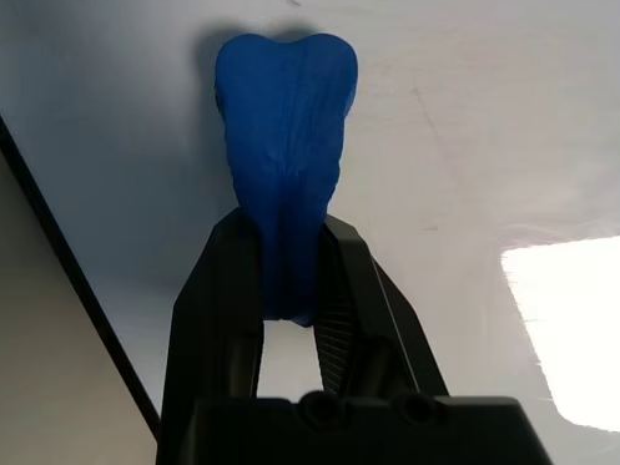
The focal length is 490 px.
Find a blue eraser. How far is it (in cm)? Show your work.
Position in the image: (285, 92)
Edge pixels: (286, 43), (286, 318)
Size in the image = 318 - 43 = 275 px
Physical size ≈ 7.1 cm
Distance = focal length · physical size / size in the image = 490 · 7.1 / 275 = 12.7 cm
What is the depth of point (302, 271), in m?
0.118
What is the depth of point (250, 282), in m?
0.094
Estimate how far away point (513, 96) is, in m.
0.150
